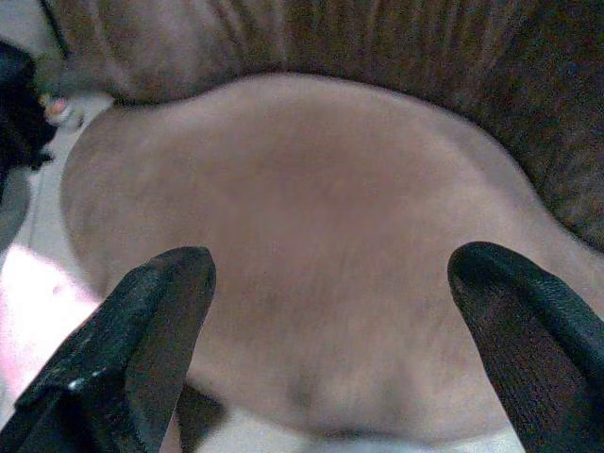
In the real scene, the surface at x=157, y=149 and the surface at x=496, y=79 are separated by 0.500 metres, point to point.
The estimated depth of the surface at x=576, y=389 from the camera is 0.060 metres.
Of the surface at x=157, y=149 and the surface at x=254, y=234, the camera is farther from the surface at x=157, y=149.
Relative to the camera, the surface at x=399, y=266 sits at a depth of 0.422 metres.
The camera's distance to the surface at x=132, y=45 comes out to 0.550 metres.
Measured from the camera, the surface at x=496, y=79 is 0.571 metres away.
